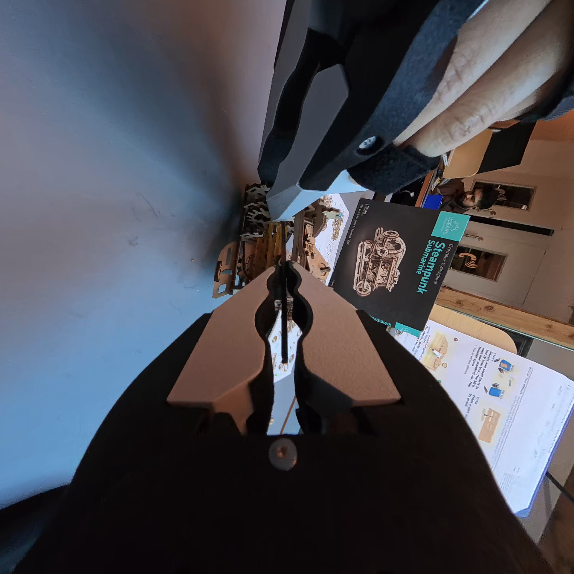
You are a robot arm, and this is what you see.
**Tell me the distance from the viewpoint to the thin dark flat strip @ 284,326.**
Roughly 0.124 m

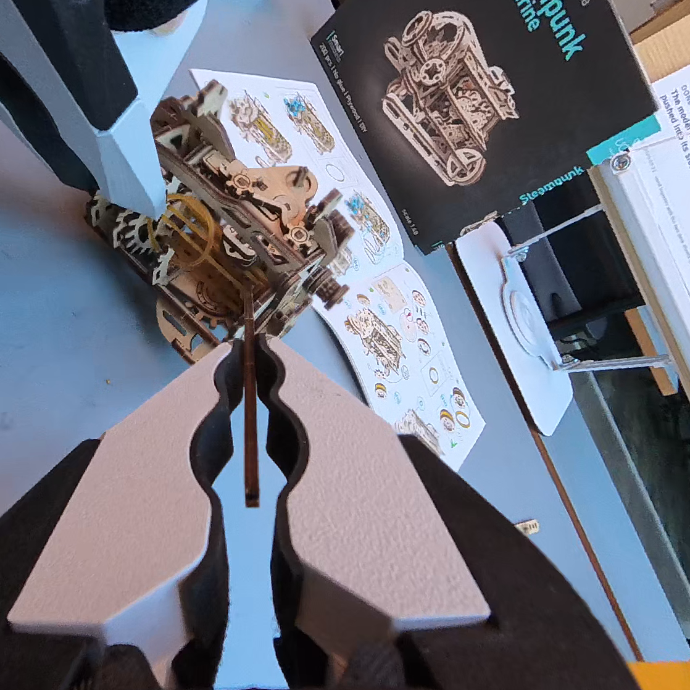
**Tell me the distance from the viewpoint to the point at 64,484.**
Roughly 0.076 m

